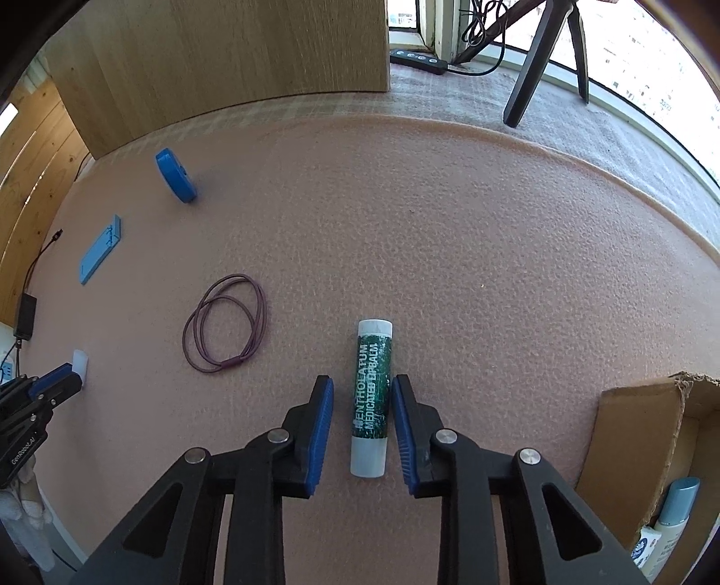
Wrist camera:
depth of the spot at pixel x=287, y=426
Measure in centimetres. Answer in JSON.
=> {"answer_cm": 8.5}
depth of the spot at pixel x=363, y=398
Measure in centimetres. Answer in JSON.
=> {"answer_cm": 11.3}
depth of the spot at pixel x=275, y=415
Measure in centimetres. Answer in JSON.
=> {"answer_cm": 12.9}
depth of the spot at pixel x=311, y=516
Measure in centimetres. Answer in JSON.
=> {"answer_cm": 11.2}
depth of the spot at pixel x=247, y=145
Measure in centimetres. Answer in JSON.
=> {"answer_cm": 19.1}
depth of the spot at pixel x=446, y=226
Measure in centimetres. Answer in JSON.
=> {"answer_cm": 14.7}
